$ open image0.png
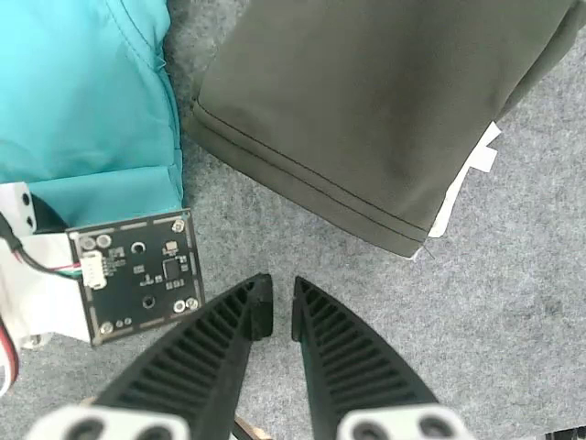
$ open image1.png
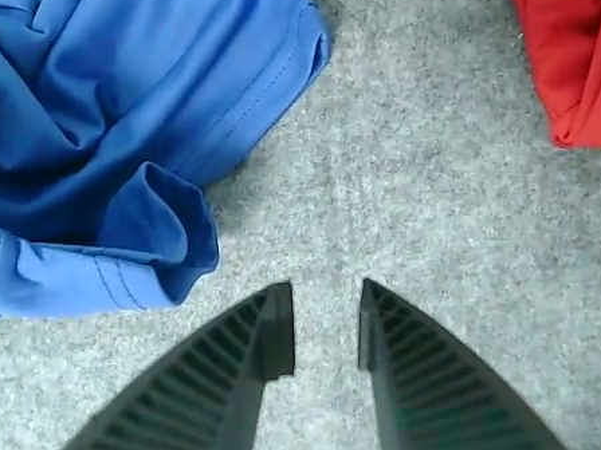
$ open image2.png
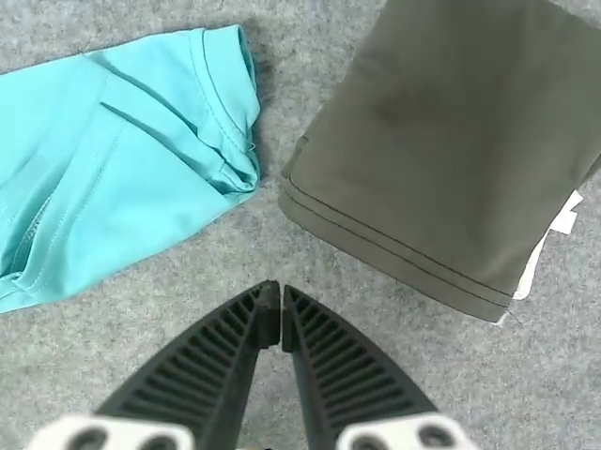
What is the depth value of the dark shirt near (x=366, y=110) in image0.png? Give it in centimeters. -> Along the camera's viewing axis, the dark shirt near (x=366, y=110) in image0.png is 21.5 centimetres out.
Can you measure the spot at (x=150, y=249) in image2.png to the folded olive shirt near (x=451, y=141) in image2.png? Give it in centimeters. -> The segment joining the spot at (x=150, y=249) in image2.png and the folded olive shirt near (x=451, y=141) in image2.png has a length of 18.3 centimetres.
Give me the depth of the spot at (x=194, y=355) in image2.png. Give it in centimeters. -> From where the picture was taken, the spot at (x=194, y=355) in image2.png is about 9.6 centimetres away.
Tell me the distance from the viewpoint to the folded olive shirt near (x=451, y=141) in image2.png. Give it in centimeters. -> The range from the camera to the folded olive shirt near (x=451, y=141) in image2.png is 22.7 centimetres.
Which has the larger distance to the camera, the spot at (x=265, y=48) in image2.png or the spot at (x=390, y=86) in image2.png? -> Between the spot at (x=265, y=48) in image2.png and the spot at (x=390, y=86) in image2.png, the more distant from the lens is the spot at (x=265, y=48) in image2.png.
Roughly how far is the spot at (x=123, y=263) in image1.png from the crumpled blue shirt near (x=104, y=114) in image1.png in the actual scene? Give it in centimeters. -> As the crow flies, the spot at (x=123, y=263) in image1.png to the crumpled blue shirt near (x=104, y=114) in image1.png is 8.9 centimetres.
